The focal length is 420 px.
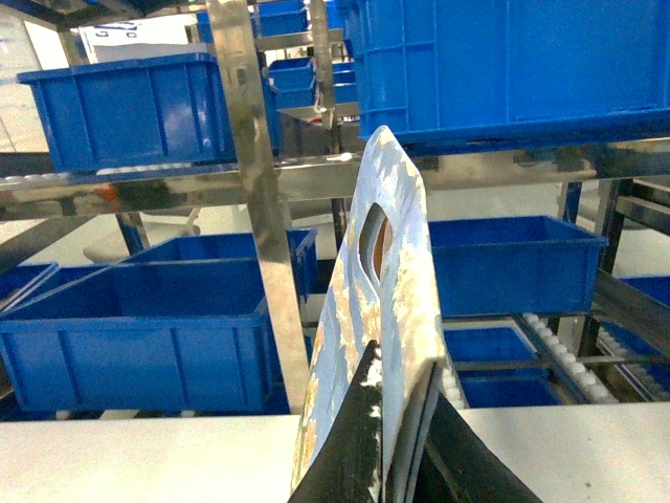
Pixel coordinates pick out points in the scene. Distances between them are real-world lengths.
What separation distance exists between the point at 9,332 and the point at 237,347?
0.377 meters

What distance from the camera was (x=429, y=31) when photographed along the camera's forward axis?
36.8 cm

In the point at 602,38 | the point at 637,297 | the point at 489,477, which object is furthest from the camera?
the point at 637,297

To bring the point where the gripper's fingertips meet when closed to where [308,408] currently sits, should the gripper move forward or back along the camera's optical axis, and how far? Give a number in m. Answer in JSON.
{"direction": "forward", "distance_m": 0.073}

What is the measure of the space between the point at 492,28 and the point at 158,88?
21.85 inches

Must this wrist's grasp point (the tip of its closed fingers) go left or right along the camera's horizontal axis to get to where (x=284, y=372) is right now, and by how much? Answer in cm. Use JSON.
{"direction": "left", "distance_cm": 9.0}

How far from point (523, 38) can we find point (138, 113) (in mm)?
620

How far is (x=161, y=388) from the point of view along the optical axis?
666 mm

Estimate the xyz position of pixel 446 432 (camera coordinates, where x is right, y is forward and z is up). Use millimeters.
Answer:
(16, 68, -28)

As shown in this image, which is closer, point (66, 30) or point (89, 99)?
point (89, 99)

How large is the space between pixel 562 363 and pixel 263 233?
0.598 m

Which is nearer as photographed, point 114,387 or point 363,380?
point 363,380

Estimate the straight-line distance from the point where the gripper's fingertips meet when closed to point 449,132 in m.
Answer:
0.325

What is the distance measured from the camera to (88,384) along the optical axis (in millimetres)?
686

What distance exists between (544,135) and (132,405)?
0.706 metres

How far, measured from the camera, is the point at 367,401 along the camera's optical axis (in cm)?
7.4

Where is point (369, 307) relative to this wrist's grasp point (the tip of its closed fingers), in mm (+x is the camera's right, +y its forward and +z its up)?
(-2, 22, 9)

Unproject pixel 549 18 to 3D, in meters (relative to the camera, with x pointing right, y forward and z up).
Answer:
(0.175, 0.362, 0.211)

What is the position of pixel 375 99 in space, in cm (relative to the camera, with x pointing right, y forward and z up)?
(2.7, 39.0, 15.1)

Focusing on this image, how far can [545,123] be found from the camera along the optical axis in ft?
1.212

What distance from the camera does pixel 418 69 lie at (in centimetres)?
37.8

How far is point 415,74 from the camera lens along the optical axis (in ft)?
1.245

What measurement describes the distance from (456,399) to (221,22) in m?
0.591

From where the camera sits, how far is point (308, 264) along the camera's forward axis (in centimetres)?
109.5

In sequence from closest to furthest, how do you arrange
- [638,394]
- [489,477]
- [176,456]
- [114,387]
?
1. [489,477]
2. [176,456]
3. [114,387]
4. [638,394]

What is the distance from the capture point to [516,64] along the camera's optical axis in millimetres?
374

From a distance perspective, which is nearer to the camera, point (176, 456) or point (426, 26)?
point (426, 26)
